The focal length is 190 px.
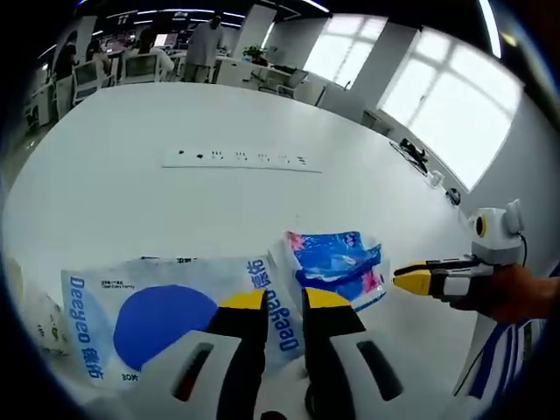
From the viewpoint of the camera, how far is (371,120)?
180.9cm

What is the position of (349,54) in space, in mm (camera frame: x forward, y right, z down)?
(2366, 1177, -2807)

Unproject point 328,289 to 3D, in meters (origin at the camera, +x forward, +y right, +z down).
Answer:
(0.177, 0.045, 0.084)

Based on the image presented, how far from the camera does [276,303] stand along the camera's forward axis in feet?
0.466

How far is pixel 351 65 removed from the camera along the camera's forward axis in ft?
7.910

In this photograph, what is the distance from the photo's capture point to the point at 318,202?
0.967 ft

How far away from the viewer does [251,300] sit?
3.51 inches

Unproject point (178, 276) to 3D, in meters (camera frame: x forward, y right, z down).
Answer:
(0.132, -0.091, 0.058)

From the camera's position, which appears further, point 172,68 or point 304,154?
point 172,68

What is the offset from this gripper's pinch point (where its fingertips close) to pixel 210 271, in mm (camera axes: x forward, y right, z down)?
(24, -64, 6)

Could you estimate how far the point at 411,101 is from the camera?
1.708 meters

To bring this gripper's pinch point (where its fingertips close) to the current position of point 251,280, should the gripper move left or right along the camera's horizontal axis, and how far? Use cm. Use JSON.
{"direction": "left", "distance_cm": 2.8}

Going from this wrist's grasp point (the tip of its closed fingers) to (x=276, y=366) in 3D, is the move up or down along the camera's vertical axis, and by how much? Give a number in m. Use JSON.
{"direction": "down", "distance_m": 0.082}

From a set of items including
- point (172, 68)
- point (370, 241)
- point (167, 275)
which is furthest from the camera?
point (172, 68)

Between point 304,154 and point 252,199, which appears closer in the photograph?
point 252,199

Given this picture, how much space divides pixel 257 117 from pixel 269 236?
378mm

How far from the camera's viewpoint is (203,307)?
0.124 metres

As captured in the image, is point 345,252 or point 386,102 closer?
point 345,252

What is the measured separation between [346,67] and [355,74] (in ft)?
0.962

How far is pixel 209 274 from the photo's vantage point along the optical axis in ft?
0.480

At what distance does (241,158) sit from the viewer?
30.1 cm

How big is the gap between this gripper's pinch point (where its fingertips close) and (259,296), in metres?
0.032

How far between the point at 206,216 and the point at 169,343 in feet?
0.472

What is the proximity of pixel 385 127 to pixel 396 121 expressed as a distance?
251 millimetres

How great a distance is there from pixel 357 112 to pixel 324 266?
1.629 m

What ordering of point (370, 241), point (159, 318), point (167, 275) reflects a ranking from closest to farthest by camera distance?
point (159, 318) < point (167, 275) < point (370, 241)

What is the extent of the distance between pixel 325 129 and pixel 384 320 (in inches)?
23.67
